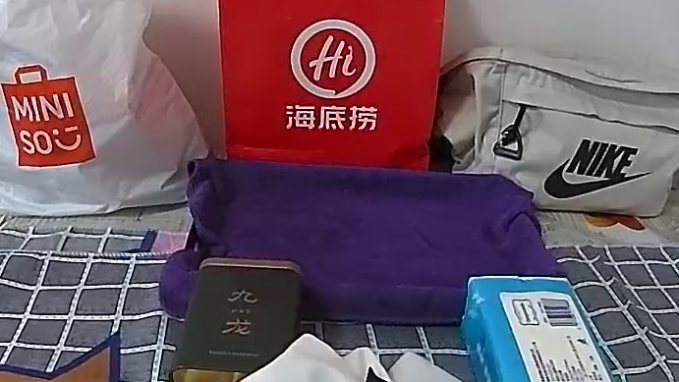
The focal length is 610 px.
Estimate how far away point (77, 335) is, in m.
0.483
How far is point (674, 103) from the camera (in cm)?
60.9
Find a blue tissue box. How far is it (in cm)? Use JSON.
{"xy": [538, 362], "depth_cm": 38.7}
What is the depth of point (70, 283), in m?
0.538
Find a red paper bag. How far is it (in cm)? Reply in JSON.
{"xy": [331, 26], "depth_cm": 56.7}
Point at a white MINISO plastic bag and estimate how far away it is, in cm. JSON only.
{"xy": [81, 123], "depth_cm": 53.3}
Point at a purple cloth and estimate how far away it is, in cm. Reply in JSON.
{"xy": [386, 247], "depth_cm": 58.6}
